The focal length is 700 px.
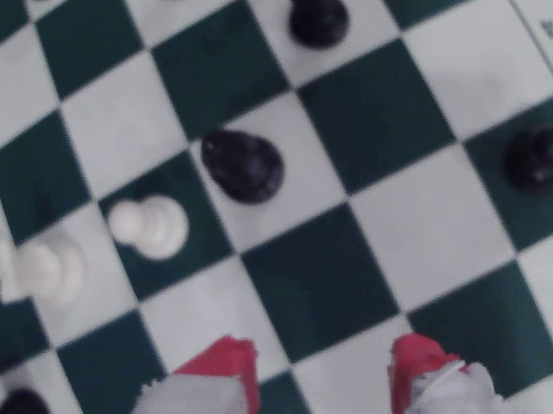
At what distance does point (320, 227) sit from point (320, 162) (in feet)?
0.064

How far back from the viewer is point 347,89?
0.683ft

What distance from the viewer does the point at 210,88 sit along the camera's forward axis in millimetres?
218

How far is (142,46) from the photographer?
225 millimetres

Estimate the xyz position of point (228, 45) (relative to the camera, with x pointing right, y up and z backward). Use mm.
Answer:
(-16, 52, -218)

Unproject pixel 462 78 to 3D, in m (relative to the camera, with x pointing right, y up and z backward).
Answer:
(0.055, 0.039, -0.201)

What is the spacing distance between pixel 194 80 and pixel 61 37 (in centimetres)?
5.7

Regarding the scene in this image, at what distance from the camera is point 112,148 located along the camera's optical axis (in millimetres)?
224

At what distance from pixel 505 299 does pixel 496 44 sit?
0.077 metres

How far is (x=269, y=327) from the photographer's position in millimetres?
207

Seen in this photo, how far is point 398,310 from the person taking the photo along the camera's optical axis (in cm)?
19.9

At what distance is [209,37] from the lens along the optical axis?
22.0 cm

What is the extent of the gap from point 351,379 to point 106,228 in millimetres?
92

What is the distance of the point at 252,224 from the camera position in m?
0.211

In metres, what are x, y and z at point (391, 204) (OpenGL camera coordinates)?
(0.034, 0.001, -0.203)

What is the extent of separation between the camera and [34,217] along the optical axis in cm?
22.9

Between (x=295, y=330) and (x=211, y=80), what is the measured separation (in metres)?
0.083

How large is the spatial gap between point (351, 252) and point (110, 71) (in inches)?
4.00
